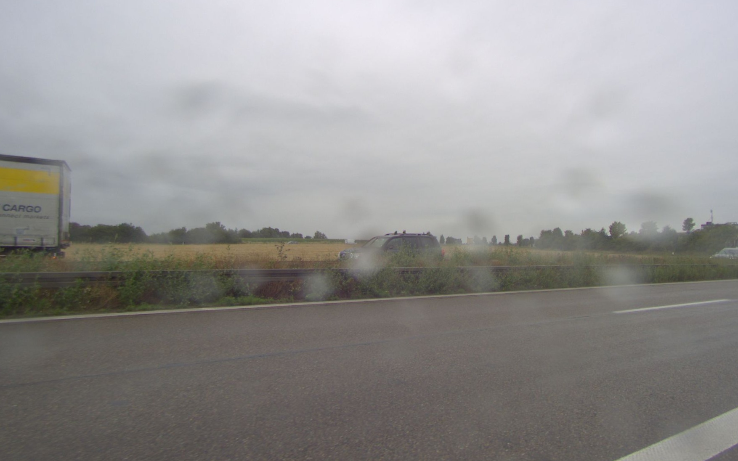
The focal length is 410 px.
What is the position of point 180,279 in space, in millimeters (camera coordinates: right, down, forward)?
(-4122, 1025, 8946)

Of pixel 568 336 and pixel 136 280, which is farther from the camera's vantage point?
pixel 136 280

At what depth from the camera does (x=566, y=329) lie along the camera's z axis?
7.13 m

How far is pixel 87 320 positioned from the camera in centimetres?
793

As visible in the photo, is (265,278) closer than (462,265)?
Yes

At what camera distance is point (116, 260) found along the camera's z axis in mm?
8958

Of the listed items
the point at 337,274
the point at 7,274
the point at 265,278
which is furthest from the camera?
the point at 337,274

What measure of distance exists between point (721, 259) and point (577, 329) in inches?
879

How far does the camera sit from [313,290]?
10.2 meters

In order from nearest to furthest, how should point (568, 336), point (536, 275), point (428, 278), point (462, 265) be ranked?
point (568, 336) < point (428, 278) < point (462, 265) < point (536, 275)

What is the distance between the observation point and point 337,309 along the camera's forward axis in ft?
28.4

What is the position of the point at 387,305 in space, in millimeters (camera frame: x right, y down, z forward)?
(405, 1607, 9217)

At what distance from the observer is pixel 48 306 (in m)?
7.64

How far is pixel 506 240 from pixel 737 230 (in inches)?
2046

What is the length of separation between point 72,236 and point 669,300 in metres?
18.9

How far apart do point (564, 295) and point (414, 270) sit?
4.28 meters

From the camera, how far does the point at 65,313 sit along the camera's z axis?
7493 millimetres

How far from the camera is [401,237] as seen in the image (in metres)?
13.8

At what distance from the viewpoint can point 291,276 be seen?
1044cm

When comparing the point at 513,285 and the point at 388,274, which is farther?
the point at 513,285

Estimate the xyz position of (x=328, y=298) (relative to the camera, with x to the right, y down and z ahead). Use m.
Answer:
(-1.00, 1.61, 10.20)

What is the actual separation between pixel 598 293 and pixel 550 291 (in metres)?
1.30

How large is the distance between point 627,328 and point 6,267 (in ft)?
38.1
